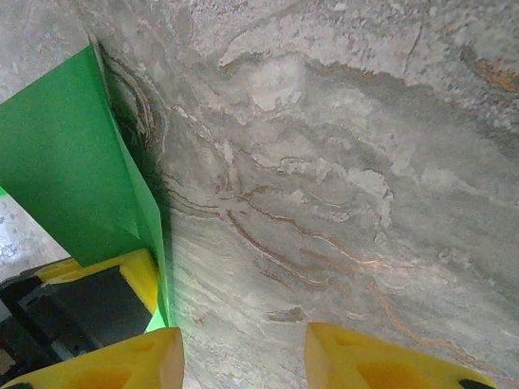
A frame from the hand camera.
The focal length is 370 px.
range to the green paper seen at [50, 144] ... 7.7 in
sideways and up-down TCP shift to the green paper seen at [50, 144] ... left 4.0 in and up 0.6 in
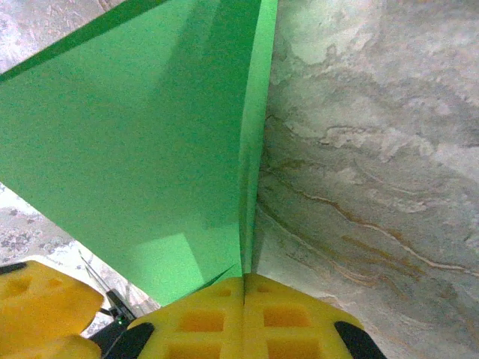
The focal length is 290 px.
range to the green paper seen at [132, 126] ... 3.9 in
sideways and up-down TCP shift to the green paper seen at [132, 126] ... left 1.5 in and up 1.8 in
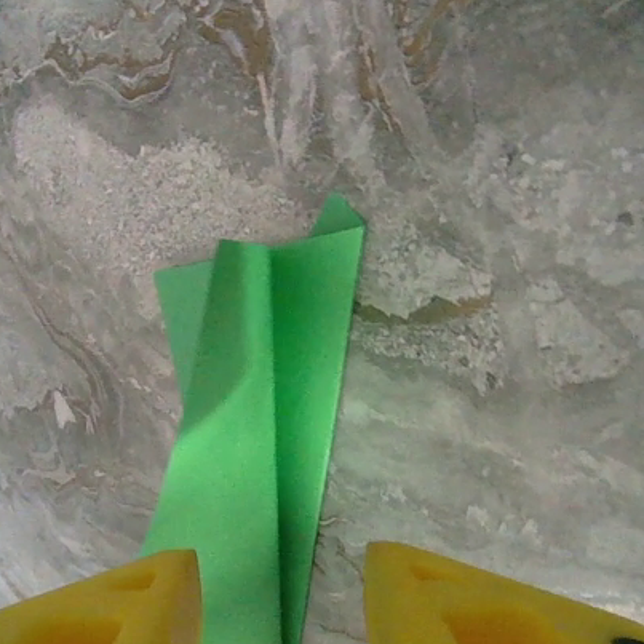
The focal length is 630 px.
range to the green paper seen at [258, 315] ... 6.4 in
sideways and up-down TCP shift to the green paper seen at [258, 315] ... left 0.2 in and up 0.3 in
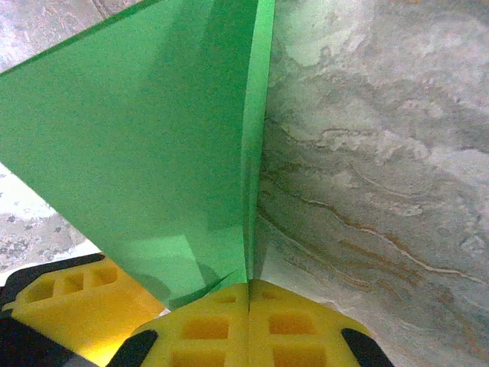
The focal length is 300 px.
range to the green paper seen at [131, 125] ... 3.3 in
sideways and up-down TCP shift to the green paper seen at [131, 125] ... left 1.3 in and up 2.0 in
